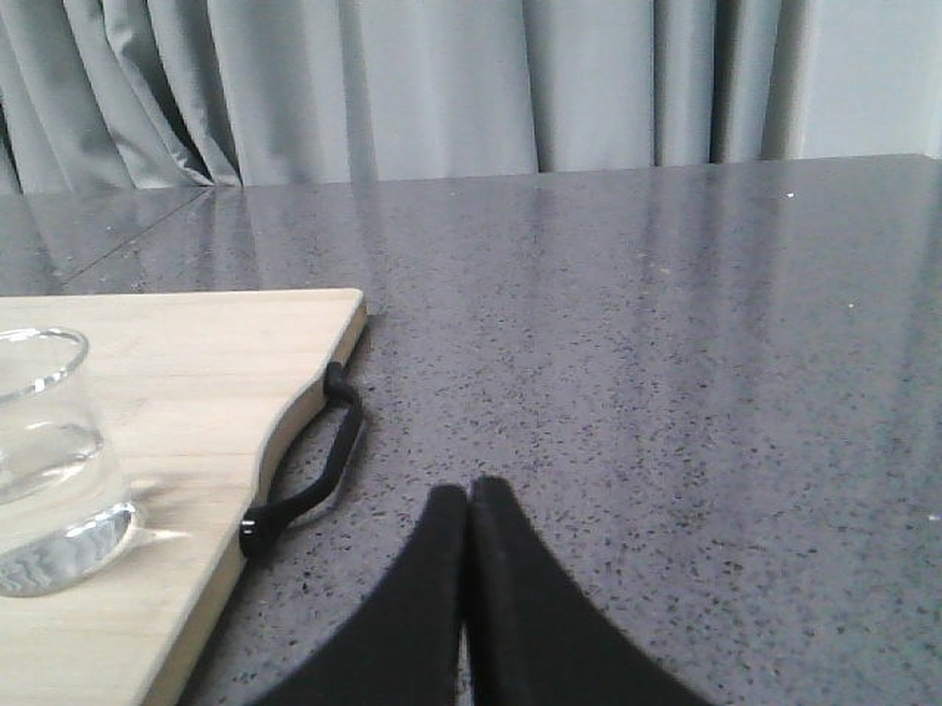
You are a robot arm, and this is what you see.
The gripper must shift which way to line up with the black loop handle at pixel x=267, y=521, left or right? Answer in a sentence. It's left for the black loop handle at pixel x=267, y=521.
Give me the range from the camera to the black loop handle at pixel x=267, y=521. Answer in a sentence. I'd say 22.8 centimetres.
